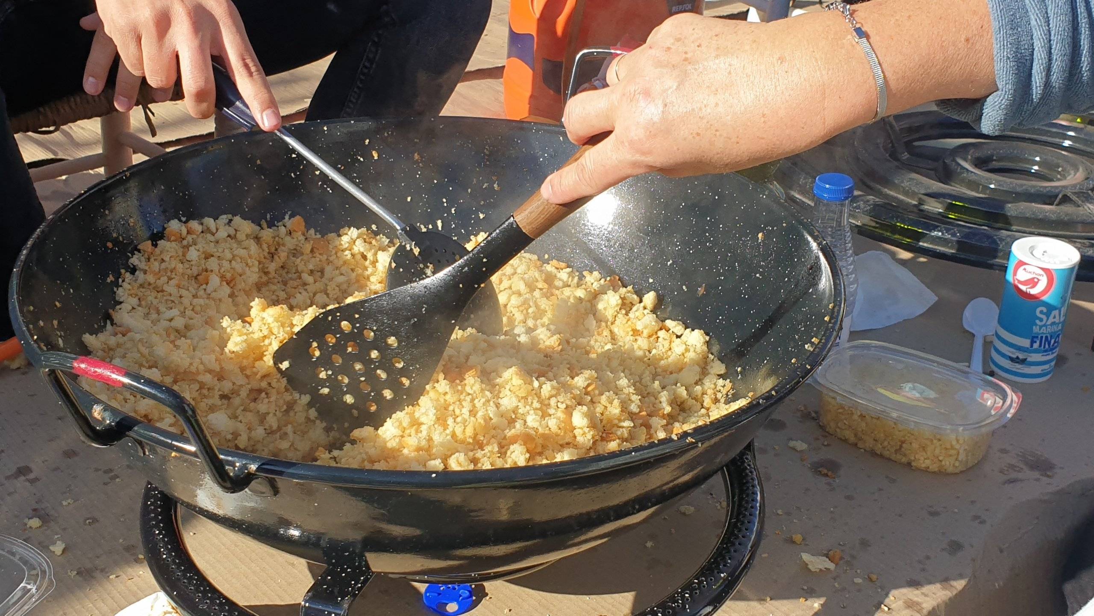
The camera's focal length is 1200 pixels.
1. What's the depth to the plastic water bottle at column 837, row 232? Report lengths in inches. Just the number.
34.0
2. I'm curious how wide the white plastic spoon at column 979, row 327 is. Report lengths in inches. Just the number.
1.0
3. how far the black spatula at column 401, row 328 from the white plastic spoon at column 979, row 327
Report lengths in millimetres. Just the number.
488
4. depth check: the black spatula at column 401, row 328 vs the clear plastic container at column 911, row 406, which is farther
clear plastic container
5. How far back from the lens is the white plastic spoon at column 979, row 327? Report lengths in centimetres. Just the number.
90.3
